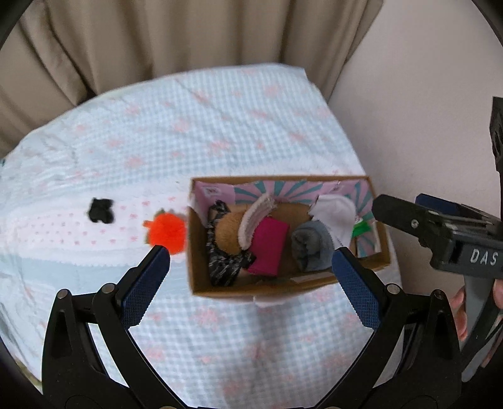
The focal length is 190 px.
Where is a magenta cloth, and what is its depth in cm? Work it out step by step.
Position in the image: (269, 247)
Edge pixels: (259, 275), (274, 218)
Span in the image = sqrt((274 - 259)^2 + (275 - 218)^2) = 59 px
Actual span ≈ 10.2 cm
Depth = focal length * actual span / span in the image = 190 * 10.2 / 59 = 32.8 cm
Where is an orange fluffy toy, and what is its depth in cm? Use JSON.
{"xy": [165, 233], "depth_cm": 31.7}
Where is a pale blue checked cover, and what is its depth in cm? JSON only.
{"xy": [189, 126], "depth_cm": 44.9}
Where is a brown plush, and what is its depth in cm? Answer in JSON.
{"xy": [228, 231], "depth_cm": 31.2}
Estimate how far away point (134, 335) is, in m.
0.256
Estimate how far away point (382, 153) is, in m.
0.524
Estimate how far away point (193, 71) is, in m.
0.481
